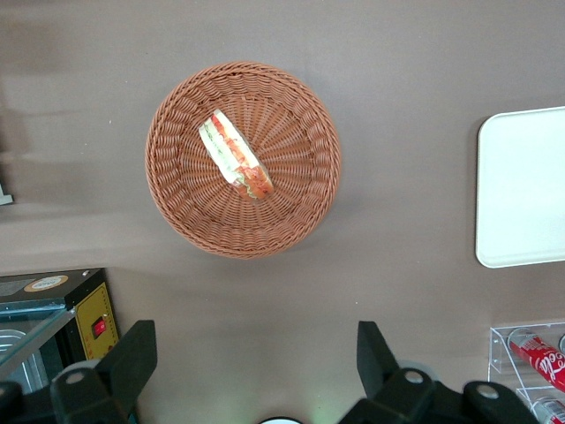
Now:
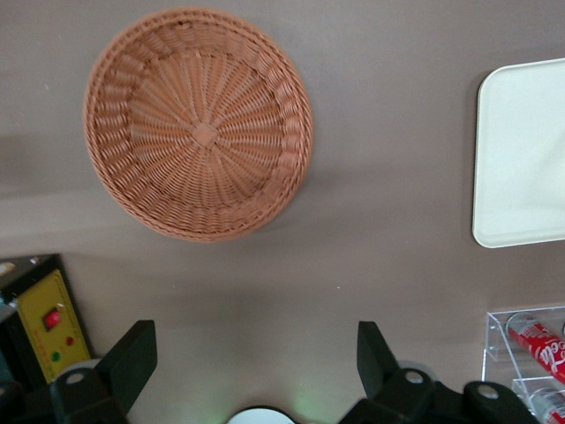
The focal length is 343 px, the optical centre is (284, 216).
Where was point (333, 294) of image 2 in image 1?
[351, 309]
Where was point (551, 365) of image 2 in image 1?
[550, 373]
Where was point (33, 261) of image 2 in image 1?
[84, 273]
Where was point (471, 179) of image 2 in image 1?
[474, 207]
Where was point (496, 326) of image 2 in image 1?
[499, 340]
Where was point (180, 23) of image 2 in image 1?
[233, 74]
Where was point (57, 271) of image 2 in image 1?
[103, 284]
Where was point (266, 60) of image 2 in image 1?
[302, 104]
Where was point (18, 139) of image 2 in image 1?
[80, 165]
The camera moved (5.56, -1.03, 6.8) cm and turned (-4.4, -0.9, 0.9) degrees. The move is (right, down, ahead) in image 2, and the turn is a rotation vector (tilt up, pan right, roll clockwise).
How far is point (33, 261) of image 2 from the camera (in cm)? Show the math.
In image 1: (84, 273)
Lens distortion: small
Corrected for the turn = (84, 273) rotated by (4.4, 0.9, -0.9) degrees = (94, 249)
Disparity in x = 94 - 33 = 61 px
Pixels from centre = 94 - 284 = -190 px
Depth = (focal length × move right - pixels from centre × move ahead) / disparity = (343 × 5.56 - (-190) × 6.8) / 61 = (1907.08 - (-1292)) / 61 = 3199.08 / 61 = 52.4 cm
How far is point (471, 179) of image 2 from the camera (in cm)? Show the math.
In image 1: (474, 207)
Lens distortion: small
Corrected for the turn = (474, 207) rotated by (4.4, 0.9, -0.9) degrees = (482, 177)
Disparity in x = 482 - 471 = 11 px
Pixels from centre = 482 - 284 = 198 px
Depth = (focal length × move right - pixels from centre × move ahead) / disparity = (343 × 5.56 - 198 × 6.8) / 11 = (1907.08 - 1346.4) / 11 = 560.68 / 11 = 51.0 cm
